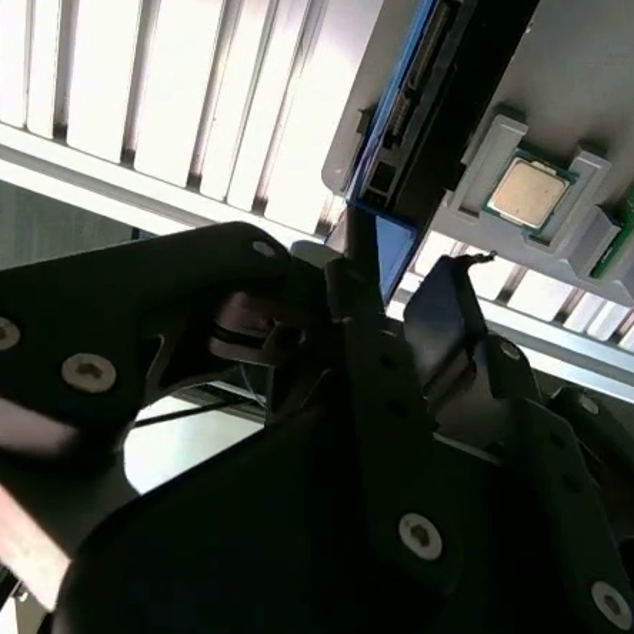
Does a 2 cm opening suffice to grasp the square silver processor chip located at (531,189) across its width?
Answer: No
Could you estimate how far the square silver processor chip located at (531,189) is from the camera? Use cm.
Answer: Approximately 29 cm
